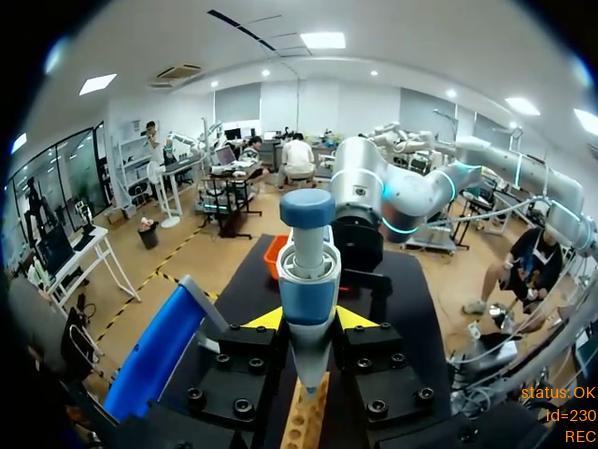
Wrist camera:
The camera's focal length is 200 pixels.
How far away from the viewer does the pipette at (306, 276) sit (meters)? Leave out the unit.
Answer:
0.08
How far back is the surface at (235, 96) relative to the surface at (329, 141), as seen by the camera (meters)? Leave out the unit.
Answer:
0.84
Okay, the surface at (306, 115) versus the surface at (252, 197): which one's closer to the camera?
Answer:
surface at (252, 197)
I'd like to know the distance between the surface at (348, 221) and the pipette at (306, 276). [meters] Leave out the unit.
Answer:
0.22
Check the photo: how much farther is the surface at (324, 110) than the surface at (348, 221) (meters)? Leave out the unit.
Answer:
4.03
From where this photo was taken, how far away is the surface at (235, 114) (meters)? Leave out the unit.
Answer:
4.78
